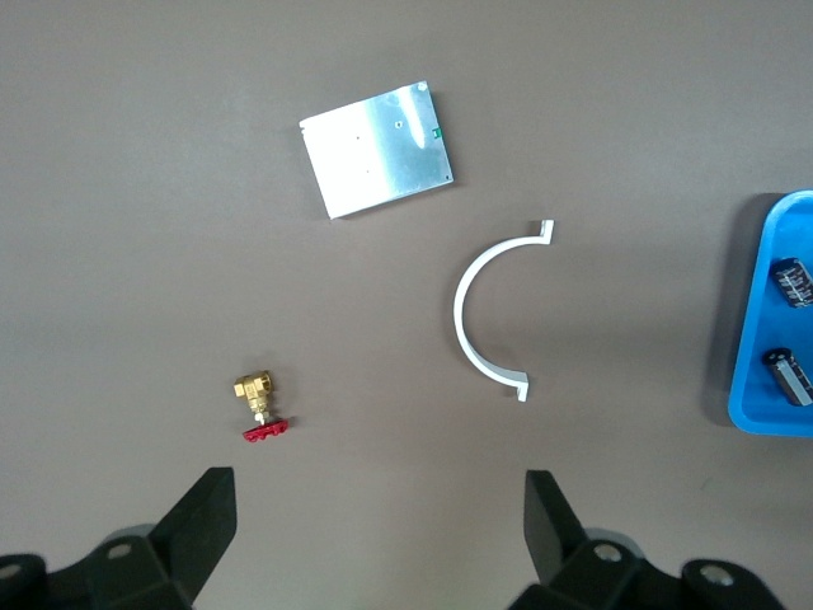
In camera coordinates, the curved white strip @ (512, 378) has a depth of 0.546 m.
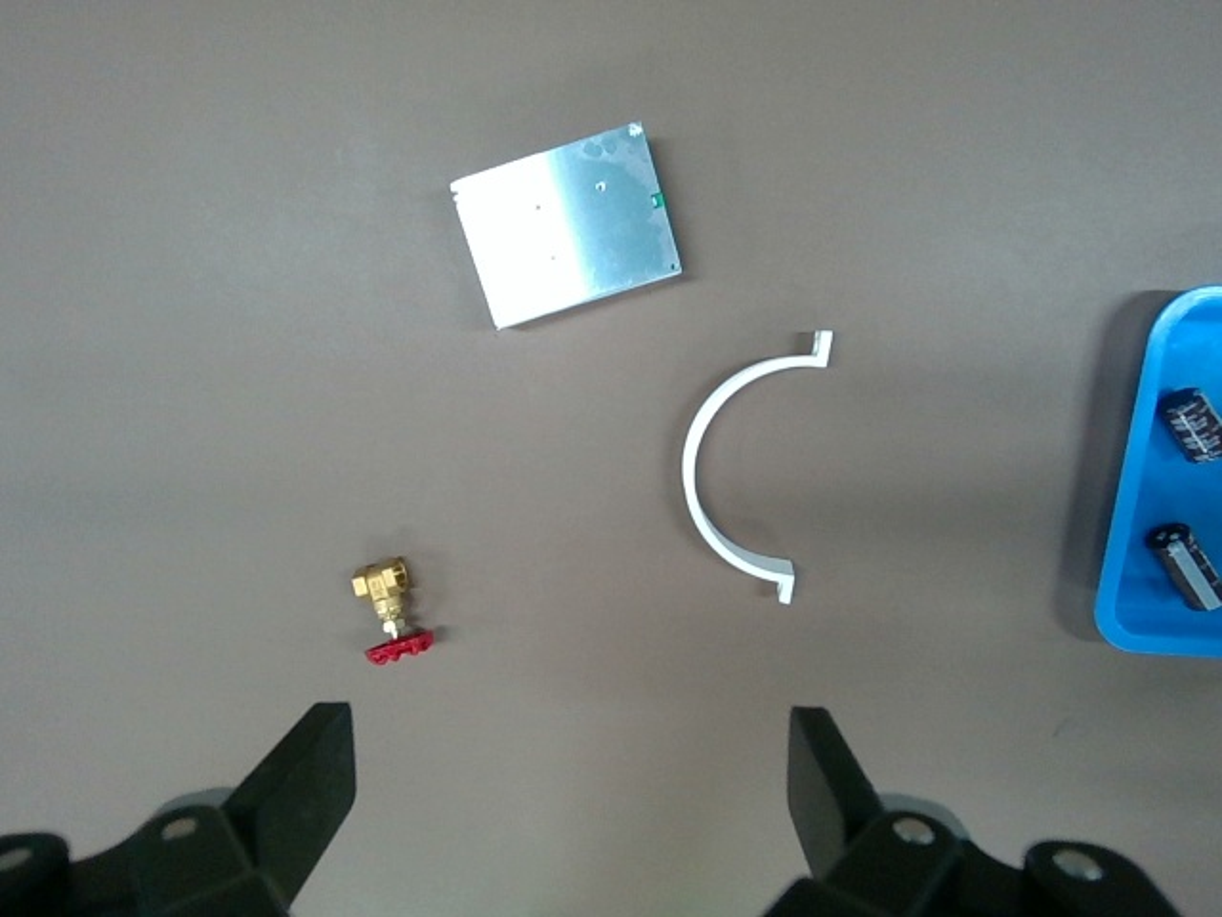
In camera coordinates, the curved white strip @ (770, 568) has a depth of 0.546 m.
